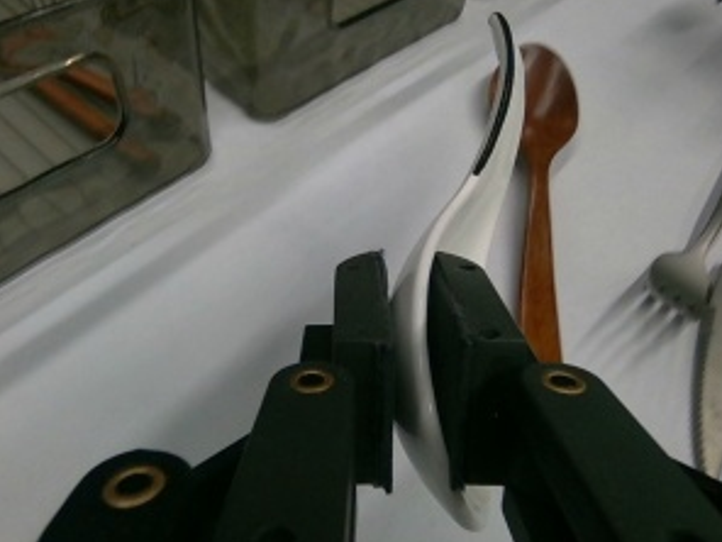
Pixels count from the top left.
Next: the white ceramic spoon seen at x=476, y=201 or the spot at pixel x=245, y=233, which is closer to the camera? Return JSON.
Answer:
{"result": "white ceramic spoon seen at x=476, y=201"}
Looking at this photo, is the spot at pixel x=20, y=242 or the spot at pixel x=398, y=235 farther from where the picture was taken? Return JSON.
Answer:
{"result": "spot at pixel x=398, y=235"}
Of the spot at pixel x=630, y=286 and the spot at pixel x=296, y=374, which is a longer way from the camera? Return JSON.
Answer:
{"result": "spot at pixel x=630, y=286"}
Compute the depth of the spot at pixel x=225, y=157 in camera coordinates. [inches] Return JSON.
Answer:
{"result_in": 8.3}
What's the distance to the spot at pixel x=632, y=355 from the camera position? [inches] Return JSON.
Answer:
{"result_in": 7.3}
Please give distance of the spot at pixel x=398, y=235 from the white ceramic spoon seen at x=476, y=201. [inches] Return JSON.
Answer:
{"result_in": 3.7}
Can you measure the spot at pixel x=225, y=157 to the spot at pixel x=20, y=242? [inches] Return JSON.
Answer:
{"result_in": 3.2}
